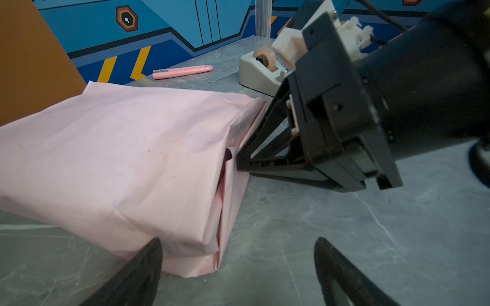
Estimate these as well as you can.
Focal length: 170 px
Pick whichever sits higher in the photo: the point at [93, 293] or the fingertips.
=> the fingertips
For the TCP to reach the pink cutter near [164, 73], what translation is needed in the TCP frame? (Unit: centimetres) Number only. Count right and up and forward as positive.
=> -17.0, 5.6, 37.8
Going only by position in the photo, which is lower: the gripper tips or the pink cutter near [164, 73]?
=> the gripper tips
